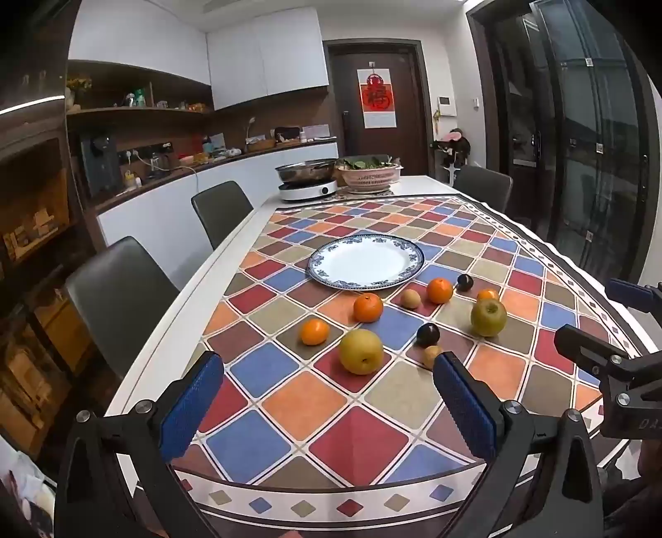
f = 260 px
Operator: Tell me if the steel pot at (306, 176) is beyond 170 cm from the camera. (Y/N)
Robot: N
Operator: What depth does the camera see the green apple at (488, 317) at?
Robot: Roughly 25.6 cm from the viewpoint.
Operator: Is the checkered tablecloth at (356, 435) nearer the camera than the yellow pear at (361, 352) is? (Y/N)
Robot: Y
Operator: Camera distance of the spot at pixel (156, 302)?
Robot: 73.4 cm.
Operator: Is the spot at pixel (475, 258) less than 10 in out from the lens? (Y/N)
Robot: N
